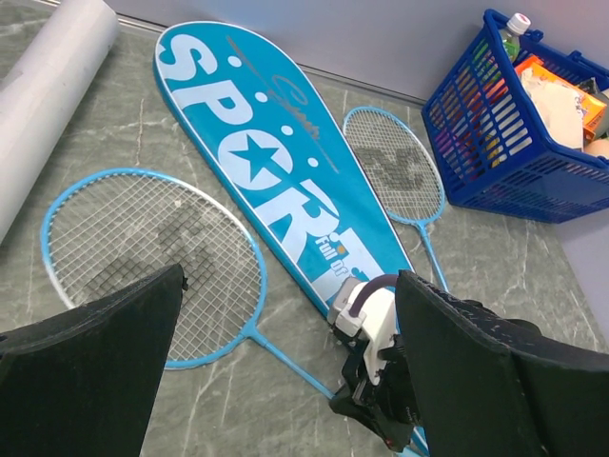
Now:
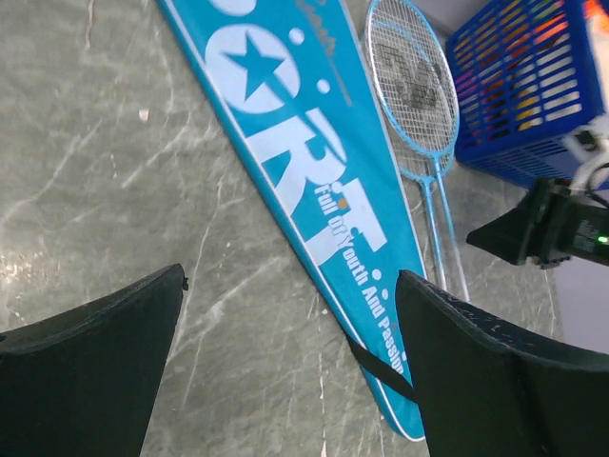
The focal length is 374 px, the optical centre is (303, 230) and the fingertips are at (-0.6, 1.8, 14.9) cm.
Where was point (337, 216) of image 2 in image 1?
[337, 260]
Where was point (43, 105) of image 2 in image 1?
[110, 206]
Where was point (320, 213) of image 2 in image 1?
[322, 259]
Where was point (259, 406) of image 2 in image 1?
[288, 426]
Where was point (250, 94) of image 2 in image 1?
[254, 177]
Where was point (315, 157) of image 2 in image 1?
[312, 216]
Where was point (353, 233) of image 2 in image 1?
[354, 273]
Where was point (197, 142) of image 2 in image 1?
[218, 217]
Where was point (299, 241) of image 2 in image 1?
[306, 283]
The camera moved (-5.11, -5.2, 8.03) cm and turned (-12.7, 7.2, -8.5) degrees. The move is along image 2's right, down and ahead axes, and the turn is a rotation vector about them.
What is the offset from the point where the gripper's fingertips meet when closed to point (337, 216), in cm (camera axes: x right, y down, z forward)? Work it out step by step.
Same point in image 1: (337, 260)
Lens distortion: small
With the camera's turn undone = (337, 260) rotated by (12.7, -7.2, 8.5) degrees = (291, 178)
Disparity in x = 291 − 337 = -46 px
Pixels from centre = 291 − 303 = -12 px
Depth = (focal length × move right − pixels from centre × move ahead) / disparity = (374 × (-5.11) − (-12) × 8.03) / (-46) = (-1911.14 − (-96.36)) / (-46) = -1814.78 / (-46) = 39.5 cm
Right of the camera = (x − centre x) × depth / focal length = (337 − 303) × 39.5 / 374 = 3.6 cm
Down from the camera = (y − centre y) × depth / focal length = (216 − 230) × 39.5 / 374 = -1.5 cm
Offset = (right, down, depth) − fingertips = (3.6, -1.5, 39.5) − (-0.6, 1.8, 14.9) = (4.2, -3.3, 24.6) cm
Between the fingers? no
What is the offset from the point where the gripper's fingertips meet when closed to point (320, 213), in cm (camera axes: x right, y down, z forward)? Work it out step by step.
Same point in image 1: (322, 259)
Lens distortion: small
With the camera's turn undone = (322, 259) rotated by (12.7, -7.2, 8.5) degrees = (277, 175)
Disparity in x = 277 − 320 = -43 px
Pixels from centre = 277 − 303 = -26 px
Depth = (focal length × move right − pixels from centre × move ahead) / disparity = (374 × (-5.11) − (-26) × 8.03) / (-43) = (-1911.14 − (-208.78)) / (-43) = -1702.36 / (-43) = 39.6 cm
Right of the camera = (x − centre x) × depth / focal length = (320 − 303) × 39.6 / 374 = 1.8 cm
Down from the camera = (y − centre y) × depth / focal length = (213 − 230) × 39.6 / 374 = -1.8 cm
Offset = (right, down, depth) − fingertips = (1.8, -1.8, 39.6) − (-0.6, 1.8, 14.9) = (2.4, -3.6, 24.7) cm
Between the fingers? no
